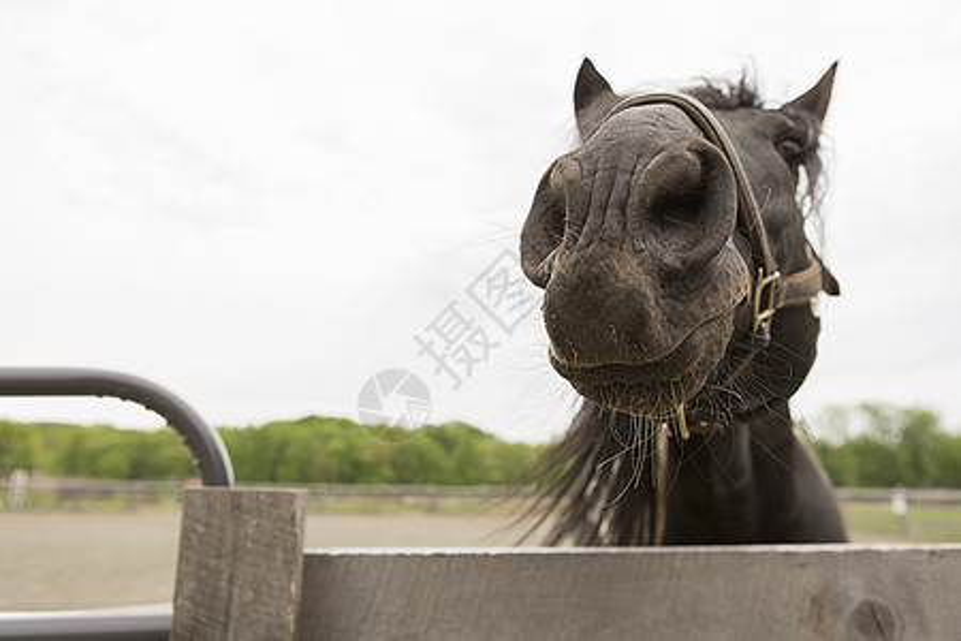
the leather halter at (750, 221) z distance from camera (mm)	884
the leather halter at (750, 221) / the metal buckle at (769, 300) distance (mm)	85
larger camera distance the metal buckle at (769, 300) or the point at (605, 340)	metal buckle at (769, 300)
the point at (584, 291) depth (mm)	692
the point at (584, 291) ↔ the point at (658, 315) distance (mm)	62
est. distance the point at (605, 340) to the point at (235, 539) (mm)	338
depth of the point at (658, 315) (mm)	696
